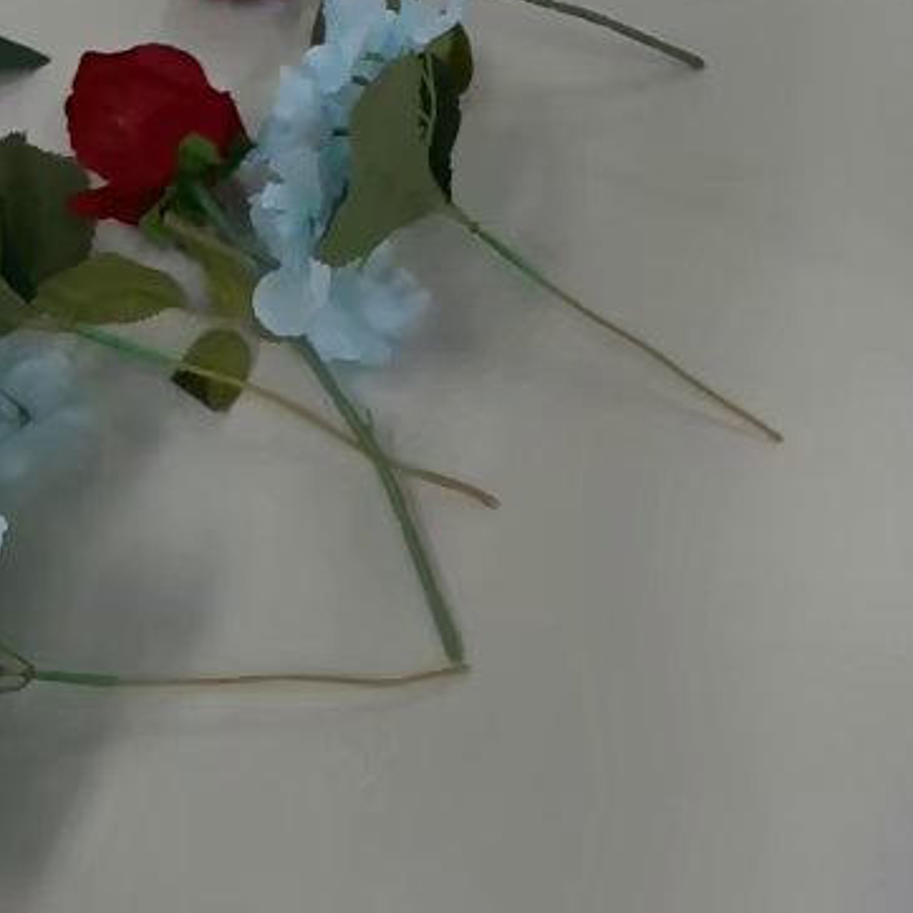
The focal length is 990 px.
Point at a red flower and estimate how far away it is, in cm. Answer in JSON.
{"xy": [132, 119], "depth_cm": 42.5}
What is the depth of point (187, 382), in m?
0.46
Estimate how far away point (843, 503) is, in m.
0.47
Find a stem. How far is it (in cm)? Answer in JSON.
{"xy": [528, 271], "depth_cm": 48.8}
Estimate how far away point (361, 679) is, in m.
0.42
